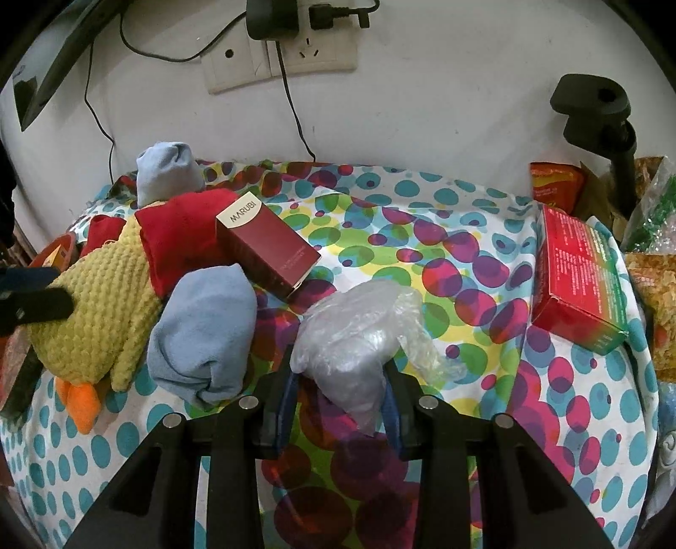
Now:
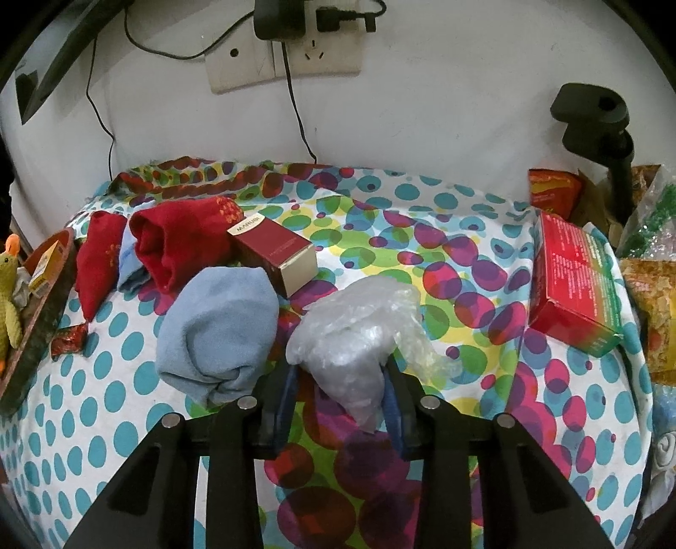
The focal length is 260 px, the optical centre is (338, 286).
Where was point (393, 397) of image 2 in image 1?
on the gripper
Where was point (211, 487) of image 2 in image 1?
on the gripper
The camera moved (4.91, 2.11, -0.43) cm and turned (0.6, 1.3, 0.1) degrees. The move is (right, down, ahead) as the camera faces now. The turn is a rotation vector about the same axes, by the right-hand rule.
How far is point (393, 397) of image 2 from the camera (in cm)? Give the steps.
Same point in image 1: it moves with the camera, so can't triangulate
Depth by eye: about 8.2 cm
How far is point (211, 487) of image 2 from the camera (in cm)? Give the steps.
Same point in image 1: it moves with the camera, so can't triangulate
Depth by eye: about 4.2 cm
